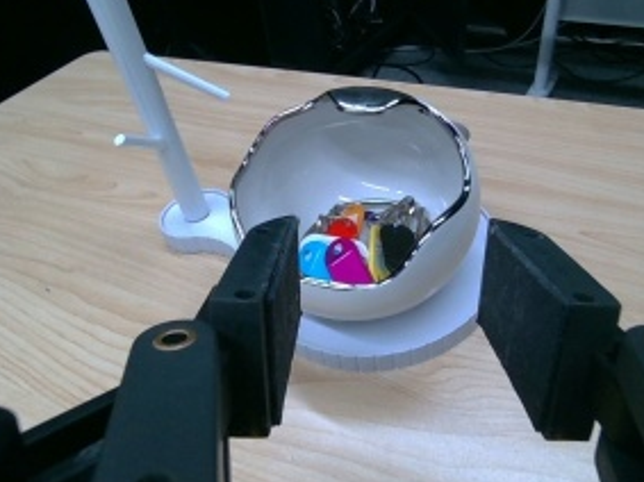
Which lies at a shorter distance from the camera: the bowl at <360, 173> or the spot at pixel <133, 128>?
The bowl at <360, 173>
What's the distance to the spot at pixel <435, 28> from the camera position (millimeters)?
1753 mm
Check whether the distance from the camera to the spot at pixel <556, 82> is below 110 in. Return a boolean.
True
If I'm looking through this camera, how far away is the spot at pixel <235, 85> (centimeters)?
56.6 cm
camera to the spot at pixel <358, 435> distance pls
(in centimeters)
25.4 cm
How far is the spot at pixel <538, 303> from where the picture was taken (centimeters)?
7.9 cm
